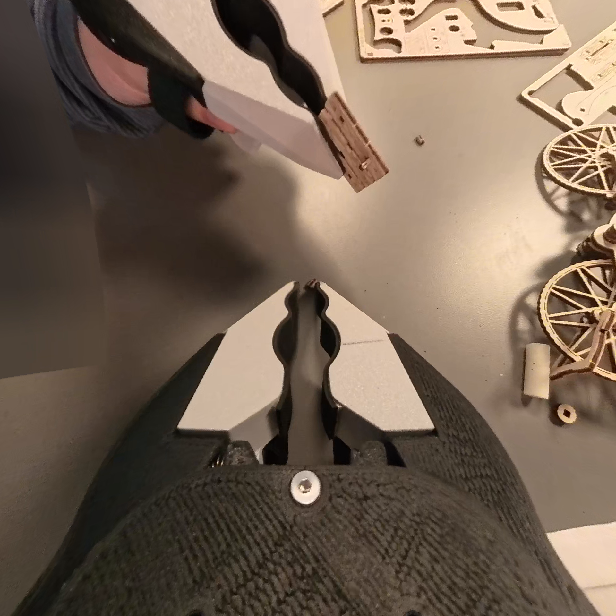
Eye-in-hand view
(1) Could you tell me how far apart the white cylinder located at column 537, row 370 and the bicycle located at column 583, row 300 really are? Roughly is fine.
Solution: around 5 cm
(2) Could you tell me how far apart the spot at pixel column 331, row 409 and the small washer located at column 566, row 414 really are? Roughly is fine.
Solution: around 14 cm
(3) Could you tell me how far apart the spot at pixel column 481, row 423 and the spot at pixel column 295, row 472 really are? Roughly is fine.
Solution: around 5 cm
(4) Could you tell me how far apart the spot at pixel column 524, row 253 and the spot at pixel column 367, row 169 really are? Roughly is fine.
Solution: around 12 cm
